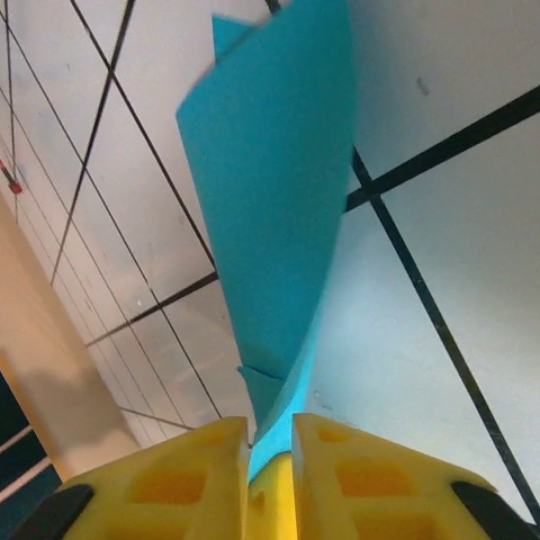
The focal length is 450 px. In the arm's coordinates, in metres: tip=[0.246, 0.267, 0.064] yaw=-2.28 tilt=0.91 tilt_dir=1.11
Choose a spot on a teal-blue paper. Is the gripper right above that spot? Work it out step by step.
Teal-blue paper: at (266, 124)
Where the gripper would land: (419, 325)
Error right in the picture: about -0.057 m
Error up in the picture: about 0.041 m
Picture right, in the arm's axes = (cos(yaw), sin(yaw)) = (cos(-2.28), sin(-2.28)) = (-0.651, -0.759)
Picture up, in the arm's axes = (-sin(yaw), cos(yaw)) = (0.759, -0.651)
Move = error right * picture right + error up * picture up = -0.057 * (-0.651, -0.759) + 0.041 * (0.759, -0.651) = (0.068, 0.017) m
Target = tip + move = (0.246, 0.267) + (0.068, 0.017) = (0.314, 0.284) m
Distance to move = sqrt(0.068^2 + 0.017^2) = 0.070 m
Lined up (within 0.02 m)? 0.070 >= 0.02, so no
